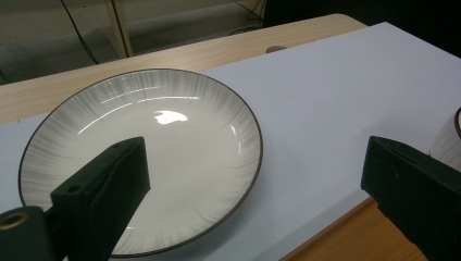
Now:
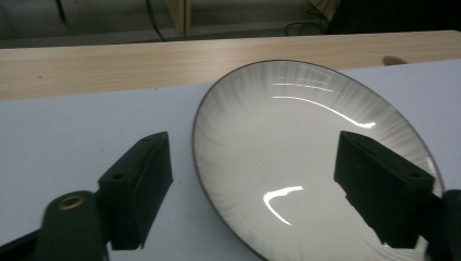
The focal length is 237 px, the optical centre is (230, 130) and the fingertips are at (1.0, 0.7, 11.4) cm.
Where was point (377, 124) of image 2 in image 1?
[224, 111]
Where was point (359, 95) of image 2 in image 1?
[208, 87]
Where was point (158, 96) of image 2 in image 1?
[19, 126]
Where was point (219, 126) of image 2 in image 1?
[69, 141]
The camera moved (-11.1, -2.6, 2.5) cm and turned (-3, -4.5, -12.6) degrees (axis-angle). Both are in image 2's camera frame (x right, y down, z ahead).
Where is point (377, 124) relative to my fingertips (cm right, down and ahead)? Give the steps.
Same point in image 1: (224, 111)
Lens distortion: small
With the camera's turn undone = (224, 111) rotated by (3, 4.5, 12.6) degrees = (248, 100)
Parallax in x = 248 − 377 = -129 px
Pixels from centre = 248 − 230 = 18 px
Depth = (focal length × move right − pixels from centre × move ahead) ÷ parallax = (237 × (-11.1) − 18 × 2.5) ÷ (-129) = (-2630.7 − 45) ÷ (-129) = -2675.7 ÷ (-129) = 20.7 cm
Right of the camera = (x − centre x) × depth ÷ focal length = (377 − 230) × 20.7 ÷ 237 = 12.8 cm
Down from the camera = (y − centre y) × depth ÷ focal length = (124 − 130) × 20.7 ÷ 237 = -0.5 cm
From the fingertips = (right, down, depth) − fingertips = (12.8, -0.5, 20.7) − (1.0, 0.7, 11.4) = (11.8, -1.2, 9.3) cm
Between the fingers? no
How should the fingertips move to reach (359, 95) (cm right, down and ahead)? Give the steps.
Same point in image 1: (208, 87)
Lens distortion: small
With the camera's turn undone = (208, 87) rotated by (3, 4.5, 12.6) degrees = (238, 73)
Parallax in x = 238 − 359 = -121 px
Pixels from centre = 238 − 230 = 8 px
Depth = (focal length × move right − pixels from centre × move ahead) ÷ parallax = (237 × (-11.1) − 8 × 2.5) ÷ (-121) = (-2630.7 − 20) ÷ (-121) = -2650.7 ÷ (-121) = 21.9 cm
Right of the camera = (x − centre x) × depth ÷ focal length = (359 − 230) × 21.9 ÷ 237 = 11.9 cm
Down from the camera = (y − centre y) × depth ÷ focal length = (95 − 130) × 21.9 ÷ 237 = -3.2 cm
From the fingertips = (right, down, depth) − fingertips = (11.9, -3.2, 21.9) − (1.0, 0.7, 11.4) = (10.9, -3.9, 10.5) cm
Between the fingers? no
